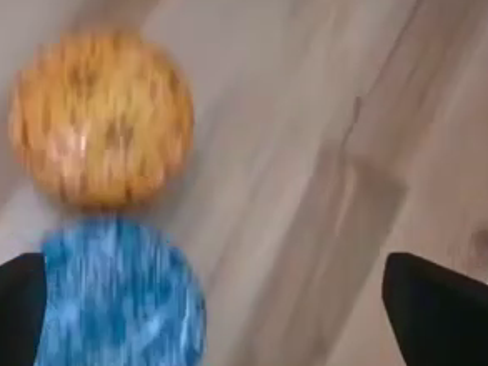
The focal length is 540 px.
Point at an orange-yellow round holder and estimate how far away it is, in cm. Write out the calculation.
Location: (102, 102)
Endpoints: (10, 119), (192, 119)
Size in pixels = 192 - 10 = 182 px
Physical size: about 5.5 cm
Depth = focal length * physical size / size in pixels = 540 * 5.5 / 182 = 16.3 cm
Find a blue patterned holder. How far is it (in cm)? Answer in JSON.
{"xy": [120, 351], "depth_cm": 13.6}
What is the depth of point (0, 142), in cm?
20.3
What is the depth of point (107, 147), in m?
0.154
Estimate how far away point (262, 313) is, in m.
0.189
